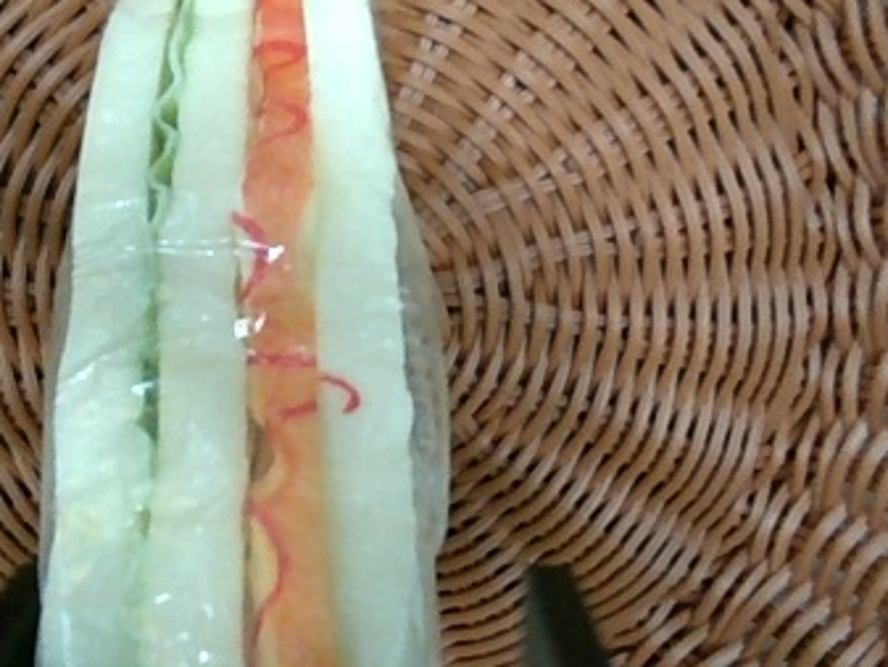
- Please give the horizontal and the vertical move that line up the jaws with the basket at pixel (794, 154). Tell me briefly.
- Needs 10.0 centimeters right and 6.8 centimeters up to point at the basket at pixel (794, 154).
- How far in the gripper's pointing direction does the basket at pixel (794, 154) lie beyond the fingertips? Tell me briefly.
- Around 6.3 centimeters forward.
- What is the lateral distance, with direction, from the gripper tips to the sandwich at pixel (238, 446)? Tell me briefly.
- 0.6 centimeters left, more or less.
